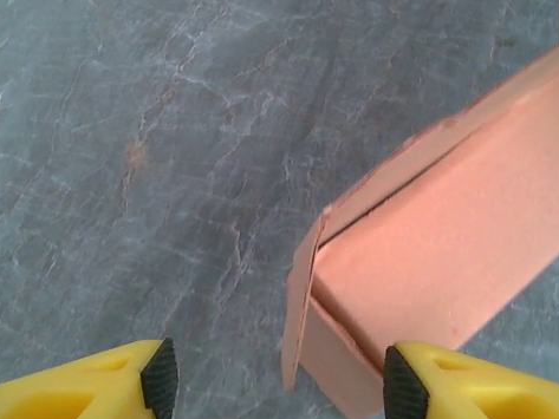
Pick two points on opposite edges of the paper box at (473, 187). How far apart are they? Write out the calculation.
Actual size ~ 4.5 cm
Edges: (426, 130), (541, 268)
Size in pixels = sqrt((541 - 426)**2 + (268 - 130)**2) = 180 px
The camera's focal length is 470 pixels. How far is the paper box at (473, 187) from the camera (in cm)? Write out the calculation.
Distance from the camera = focal length * actual size / size in pixels = 470 * 4.5 / 180 = 11.8 cm
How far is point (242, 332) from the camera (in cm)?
21.0
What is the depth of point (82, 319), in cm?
21.6
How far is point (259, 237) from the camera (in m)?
0.232
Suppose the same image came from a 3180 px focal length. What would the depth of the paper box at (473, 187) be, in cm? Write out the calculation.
Distance from the camera = focal length * actual size / size in pixels = 3180 * 4.5 / 180 = 79.5 cm
